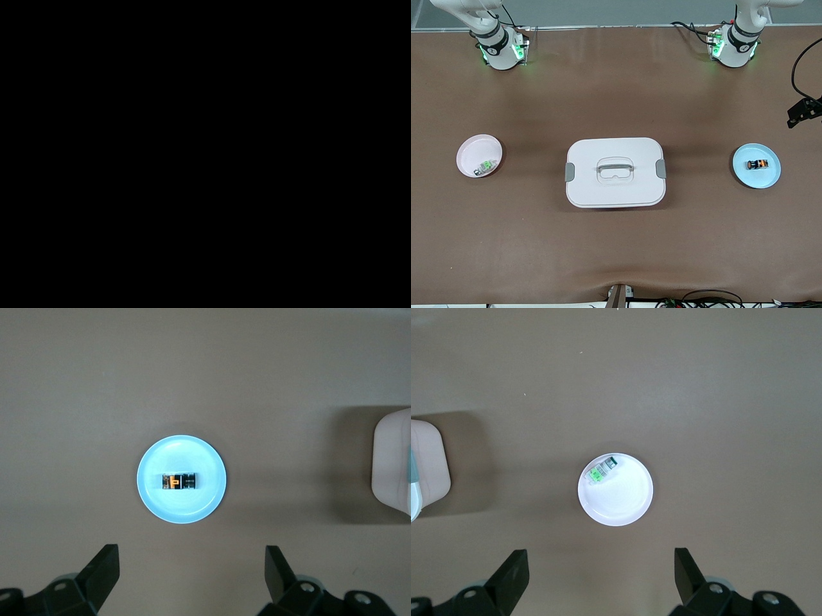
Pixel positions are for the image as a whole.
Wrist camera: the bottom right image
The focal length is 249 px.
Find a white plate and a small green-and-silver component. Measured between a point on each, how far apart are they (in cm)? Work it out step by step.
White plate: at (623, 507), depth ~ 63.1 cm
Small green-and-silver component: at (601, 470), depth ~ 59.4 cm
Offset across the image ~ 10.8 cm
Depth offset = 63.1 - 59.4 = 3.7 cm
Total distance = sqrt(offset across the image**2 + depth offset**2) = sqrt(10.8**2 + 3.7**2) = 11.4 cm
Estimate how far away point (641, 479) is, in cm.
61.9
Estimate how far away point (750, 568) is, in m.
0.655
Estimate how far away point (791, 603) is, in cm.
9.4
